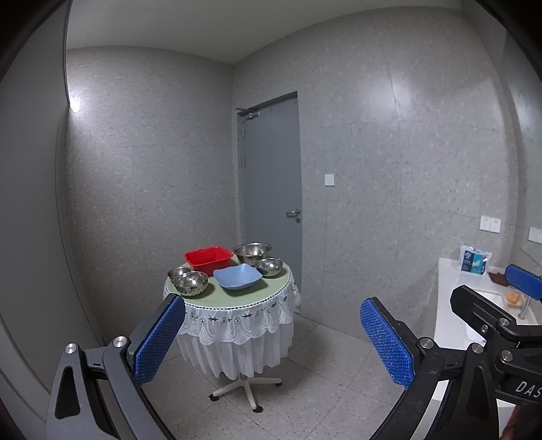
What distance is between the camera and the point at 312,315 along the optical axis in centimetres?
197.3

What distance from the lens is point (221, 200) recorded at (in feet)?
7.80

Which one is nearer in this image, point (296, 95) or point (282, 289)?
point (282, 289)

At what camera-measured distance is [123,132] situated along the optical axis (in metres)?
1.39

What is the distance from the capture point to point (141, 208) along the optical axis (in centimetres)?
167.4

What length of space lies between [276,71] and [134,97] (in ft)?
4.71

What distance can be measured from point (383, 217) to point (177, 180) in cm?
188.1

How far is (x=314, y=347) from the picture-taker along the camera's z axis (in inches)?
58.57

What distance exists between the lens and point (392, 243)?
52.37 inches

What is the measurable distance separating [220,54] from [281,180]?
179.0 cm

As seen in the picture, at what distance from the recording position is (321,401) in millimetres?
954

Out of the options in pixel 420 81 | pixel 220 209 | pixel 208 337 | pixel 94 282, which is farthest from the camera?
pixel 220 209

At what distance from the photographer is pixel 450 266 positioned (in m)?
0.94

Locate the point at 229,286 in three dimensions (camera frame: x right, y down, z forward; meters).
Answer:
(-0.171, 0.230, 0.807)

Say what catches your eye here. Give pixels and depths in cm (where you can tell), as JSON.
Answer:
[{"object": "light blue squarish bowl", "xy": [238, 277], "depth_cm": 92.7}, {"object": "smaller steel bowl", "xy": [269, 266], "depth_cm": 98.7}, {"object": "small round table", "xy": [271, 295], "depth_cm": 80.3}, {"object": "large steel bowl", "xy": [252, 252]}, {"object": "red plastic tub", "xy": [208, 258]}, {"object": "grey door", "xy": [271, 190], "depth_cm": 212.0}]

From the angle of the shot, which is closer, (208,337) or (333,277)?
(208,337)

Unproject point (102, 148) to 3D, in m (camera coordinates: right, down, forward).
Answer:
(-1.470, -0.701, 1.275)

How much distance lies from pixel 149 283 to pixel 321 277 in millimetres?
1690
